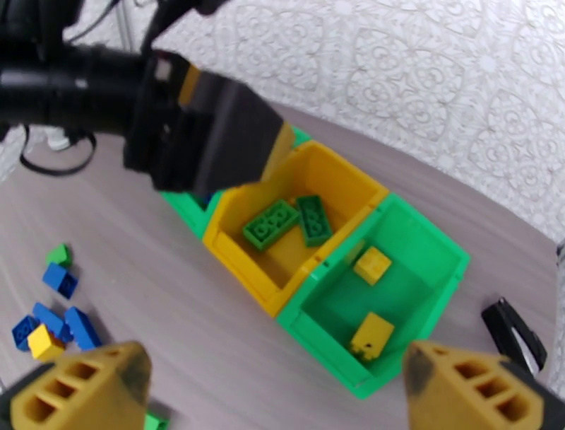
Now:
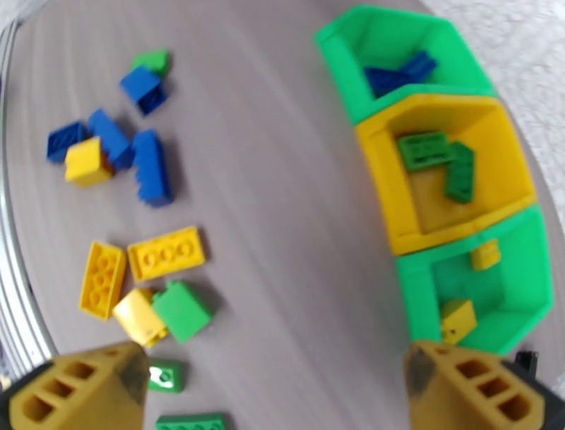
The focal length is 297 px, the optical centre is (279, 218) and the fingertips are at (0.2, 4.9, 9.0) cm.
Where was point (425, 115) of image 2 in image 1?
[253, 197]
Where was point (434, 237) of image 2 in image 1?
[292, 284]
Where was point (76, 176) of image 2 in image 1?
[40, 354]
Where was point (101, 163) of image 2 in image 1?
[51, 341]
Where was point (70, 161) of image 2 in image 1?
[32, 345]
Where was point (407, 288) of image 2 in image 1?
[296, 335]
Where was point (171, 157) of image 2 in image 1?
[95, 322]
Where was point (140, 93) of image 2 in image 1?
[58, 283]
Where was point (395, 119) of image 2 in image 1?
[224, 218]
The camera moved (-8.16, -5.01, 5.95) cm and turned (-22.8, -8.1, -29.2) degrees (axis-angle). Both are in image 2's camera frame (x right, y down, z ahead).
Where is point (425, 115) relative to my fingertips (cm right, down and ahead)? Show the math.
Match in image 1: (253, 197)
Lens distortion: too large to triangulate
Estimated depth ≈ 23.4 cm
Right of the camera ≈ 13.5 cm
Down from the camera ≈ -9.4 cm
Offset = (right, down, depth) - fingertips = (13.5, -9.4, 23.4) - (0.2, 4.9, 9.0) = (13.3, -14.3, 14.4) cm
Between the fingers? no
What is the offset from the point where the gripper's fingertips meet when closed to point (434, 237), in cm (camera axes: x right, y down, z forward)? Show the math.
Match in image 1: (292, 284)
Lens distortion: too large to triangulate
Estimated depth ≈ 21.0 cm
Right of the camera ≈ 12.3 cm
Down from the camera ≈ 1.6 cm
Offset = (right, down, depth) - fingertips = (12.3, 1.6, 21.0) - (0.2, 4.9, 9.0) = (12.1, -3.3, 12.0) cm
Between the fingers? no
